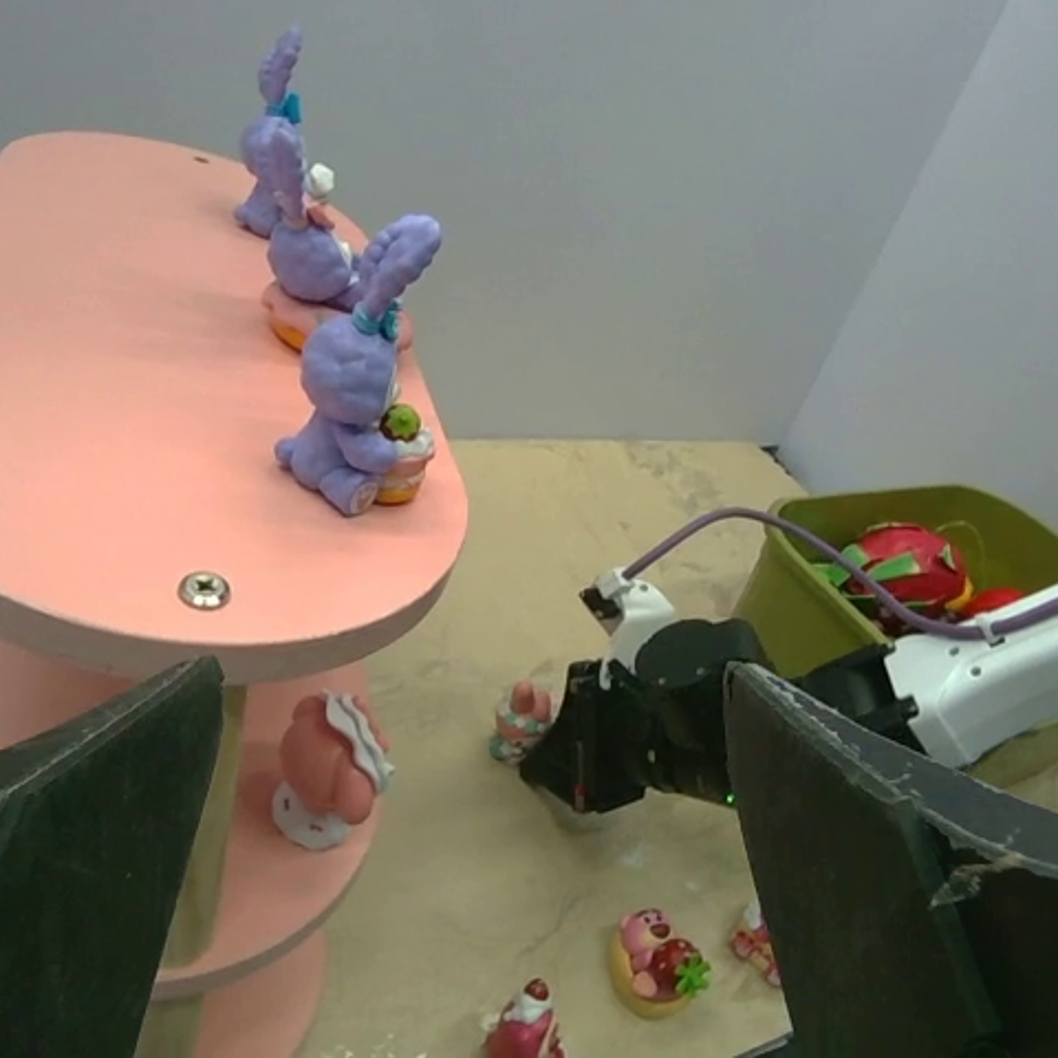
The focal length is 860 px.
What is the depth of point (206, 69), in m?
0.697
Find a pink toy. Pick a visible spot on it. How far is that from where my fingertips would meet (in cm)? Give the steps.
Where the fingertips would meet: pixel (469, 678), depth: about 14.8 cm
Pink toy: pixel (338, 770), depth: about 33.2 cm
Forward = object depth - fingertip depth = 33.2 - 14.8 = 18.4 cm
Right of the fingertips: about -6.1 cm
Down from the fingertips: about 6.6 cm
Straight-line distance = sqrt(forward^2 + right^2 + down^2) = sqrt(18.4^2 + (-6.1)^2 + 6.6^2) = 20.5 cm
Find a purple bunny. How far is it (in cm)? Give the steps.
Location: (338, 452)
Edge pixels: (324, 494), (403, 217)
Apparent size = sqrt((403 - 324)^2 + (494 - 217)^2) = 288 px
Real size: about 8.6 cm
Depth = focal length * real size / apparent size = 860 * 8.6 / 288 = 25.7 cm
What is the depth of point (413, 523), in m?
0.280
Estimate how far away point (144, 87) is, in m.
0.688
